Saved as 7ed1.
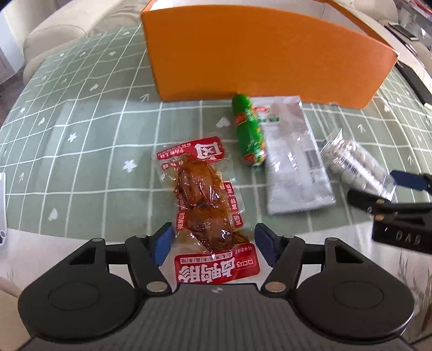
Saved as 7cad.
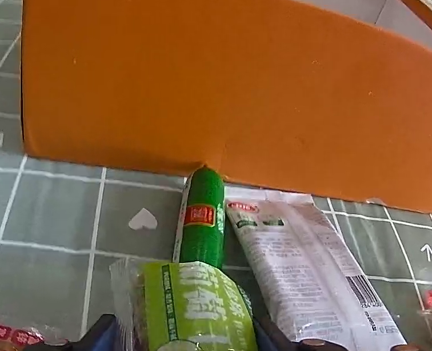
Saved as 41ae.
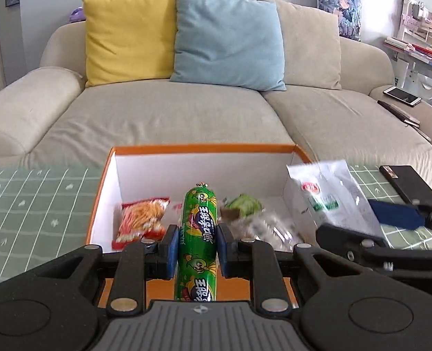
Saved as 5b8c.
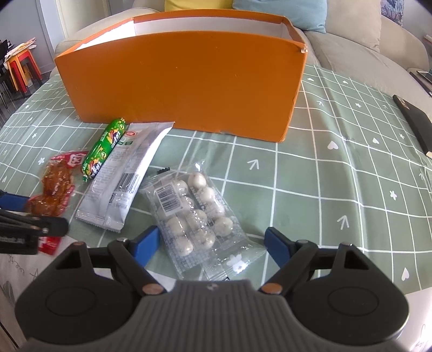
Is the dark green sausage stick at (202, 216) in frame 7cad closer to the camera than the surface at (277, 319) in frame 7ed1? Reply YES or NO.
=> NO
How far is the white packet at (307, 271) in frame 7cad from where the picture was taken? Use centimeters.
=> 18.4 centimeters
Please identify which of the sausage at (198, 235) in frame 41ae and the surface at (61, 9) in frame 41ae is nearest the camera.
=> the sausage at (198, 235) in frame 41ae
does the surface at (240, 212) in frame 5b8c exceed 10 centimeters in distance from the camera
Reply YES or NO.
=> YES
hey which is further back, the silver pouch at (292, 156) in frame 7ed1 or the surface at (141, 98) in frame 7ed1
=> the surface at (141, 98) in frame 7ed1
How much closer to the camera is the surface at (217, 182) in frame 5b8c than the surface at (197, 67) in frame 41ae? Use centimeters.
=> 71.0 centimeters
